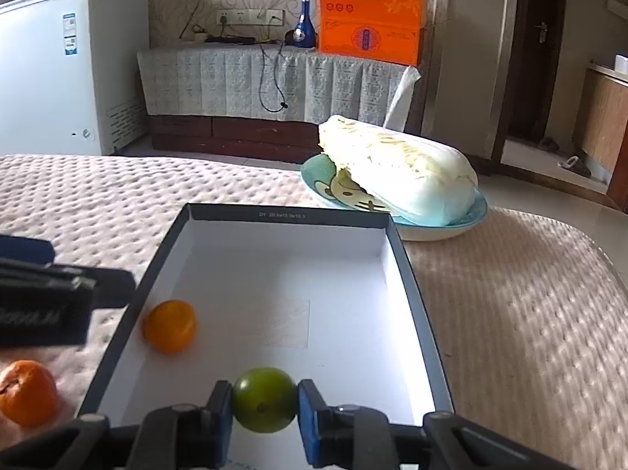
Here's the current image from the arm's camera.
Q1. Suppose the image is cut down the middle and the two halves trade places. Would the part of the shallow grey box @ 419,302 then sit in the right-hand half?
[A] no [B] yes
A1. A

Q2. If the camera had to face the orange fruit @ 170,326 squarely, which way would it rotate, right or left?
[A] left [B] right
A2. A

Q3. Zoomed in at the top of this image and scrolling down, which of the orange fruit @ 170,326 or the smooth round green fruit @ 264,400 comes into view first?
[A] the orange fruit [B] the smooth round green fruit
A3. A

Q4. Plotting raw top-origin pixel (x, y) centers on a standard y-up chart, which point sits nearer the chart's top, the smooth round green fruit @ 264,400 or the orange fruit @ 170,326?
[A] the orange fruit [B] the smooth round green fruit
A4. B

